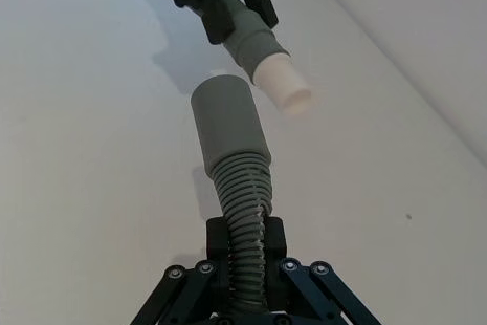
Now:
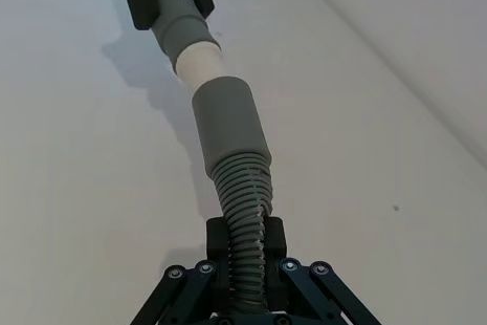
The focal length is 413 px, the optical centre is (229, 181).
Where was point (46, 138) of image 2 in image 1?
[82, 135]
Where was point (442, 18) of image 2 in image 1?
[461, 35]
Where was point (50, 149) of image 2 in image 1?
[86, 145]
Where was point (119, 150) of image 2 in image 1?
[149, 149]
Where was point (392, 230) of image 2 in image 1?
[403, 236]
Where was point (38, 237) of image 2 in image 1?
[74, 225]
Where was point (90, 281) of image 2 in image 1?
[120, 268]
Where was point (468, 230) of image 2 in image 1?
[477, 240]
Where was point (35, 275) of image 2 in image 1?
[70, 259]
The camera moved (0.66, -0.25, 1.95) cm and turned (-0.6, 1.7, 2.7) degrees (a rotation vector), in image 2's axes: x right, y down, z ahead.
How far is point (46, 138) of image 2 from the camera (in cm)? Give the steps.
Match in image 1: (82, 135)
Lens distortion: small
Without the rotation = (82, 135) rotated by (0.6, -1.7, -2.7) degrees = (66, 137)
Shift in x = 66 − 46 = 20 px
Pixels from centre = 66 − 229 = -163 px
Depth = (focal length × move right − pixels from centre × move ahead) ÷ shift = (413 × 0.66 − (-163) × 1.95) ÷ 20 = (272.58 − (-317.85)) ÷ 20 = 590.43 ÷ 20 = 29.5 cm
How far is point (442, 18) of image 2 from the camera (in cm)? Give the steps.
Match in image 1: (461, 35)
Lens distortion: small
Without the rotation = (461, 35) rotated by (0.6, -1.7, -2.7) degrees = (439, 22)
Shift in y = 22 − 18 = 4 px, too small to triangulate
Estimated depth ≈ 47.9 cm
